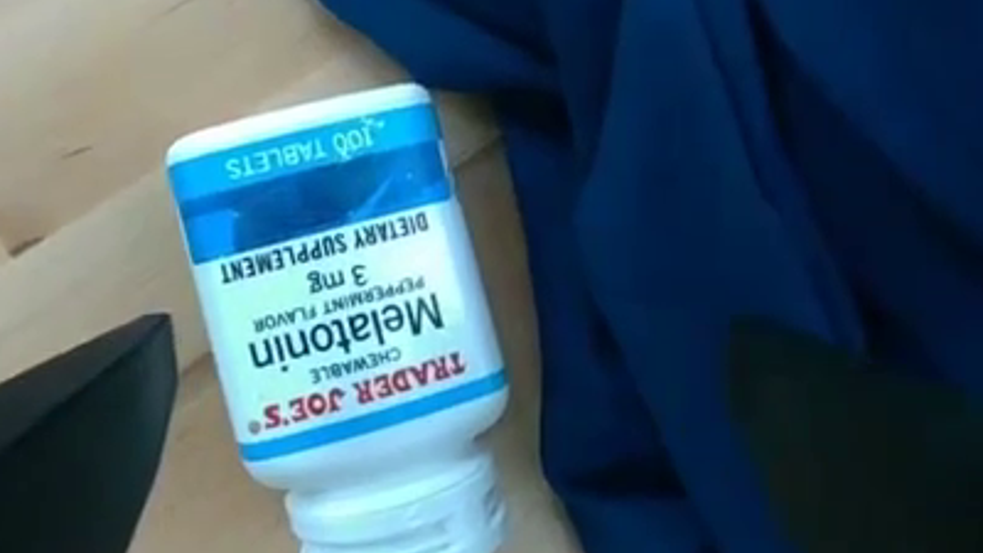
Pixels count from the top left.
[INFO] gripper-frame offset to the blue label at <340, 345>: 2 cm to the left, 1 cm down, 2 cm forward
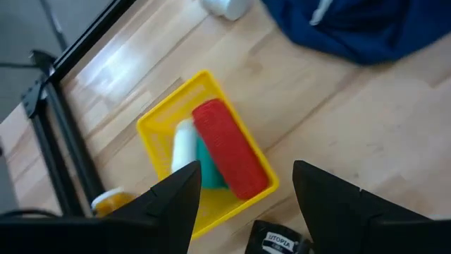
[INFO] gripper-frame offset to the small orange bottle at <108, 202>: 17 cm to the left, 14 cm down, 15 cm forward
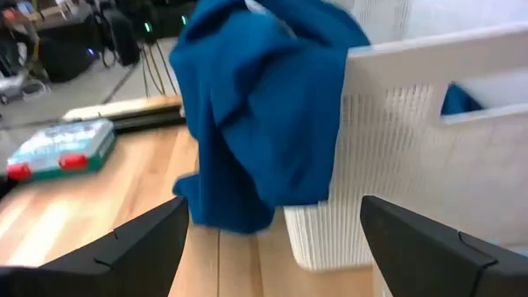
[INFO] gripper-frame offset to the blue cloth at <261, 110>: 0 cm to the left, 3 cm up, 5 cm forward
